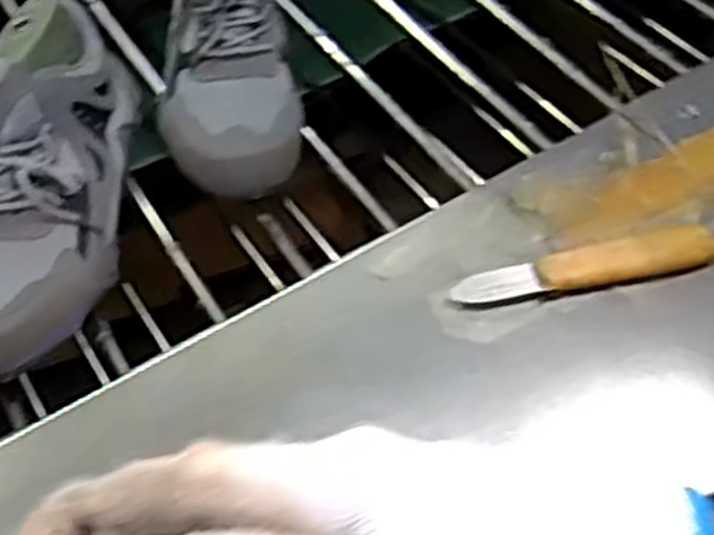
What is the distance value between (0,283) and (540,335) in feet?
1.082

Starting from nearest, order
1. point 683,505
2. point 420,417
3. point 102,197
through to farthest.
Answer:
point 683,505 → point 420,417 → point 102,197

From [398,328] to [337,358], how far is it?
0.045 metres

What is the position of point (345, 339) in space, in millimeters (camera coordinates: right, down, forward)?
(-7, 43, 561)

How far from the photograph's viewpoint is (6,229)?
58.8 centimetres

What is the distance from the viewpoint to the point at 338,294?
57.7 cm

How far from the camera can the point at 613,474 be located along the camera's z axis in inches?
11.61

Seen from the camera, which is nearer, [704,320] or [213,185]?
[704,320]

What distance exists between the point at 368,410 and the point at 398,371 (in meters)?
0.033

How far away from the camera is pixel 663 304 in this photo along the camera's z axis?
0.587m

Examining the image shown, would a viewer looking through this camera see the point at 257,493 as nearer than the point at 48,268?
Yes

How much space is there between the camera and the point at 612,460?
0.301 metres

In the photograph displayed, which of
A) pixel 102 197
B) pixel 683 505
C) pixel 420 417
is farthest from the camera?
pixel 102 197

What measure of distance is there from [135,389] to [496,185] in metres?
0.276

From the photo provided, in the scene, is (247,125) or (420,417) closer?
(420,417)

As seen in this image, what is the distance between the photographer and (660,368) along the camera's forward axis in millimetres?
554

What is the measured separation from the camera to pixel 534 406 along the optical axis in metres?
0.541

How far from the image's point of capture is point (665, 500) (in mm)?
282

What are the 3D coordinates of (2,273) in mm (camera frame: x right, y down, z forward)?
(-223, 4, 570)

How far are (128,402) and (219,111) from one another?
22.4cm

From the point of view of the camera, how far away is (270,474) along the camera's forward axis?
29.0 cm

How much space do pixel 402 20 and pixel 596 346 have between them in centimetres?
36.9

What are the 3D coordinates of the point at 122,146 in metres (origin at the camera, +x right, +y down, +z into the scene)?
(-0.167, -0.086, 0.652)
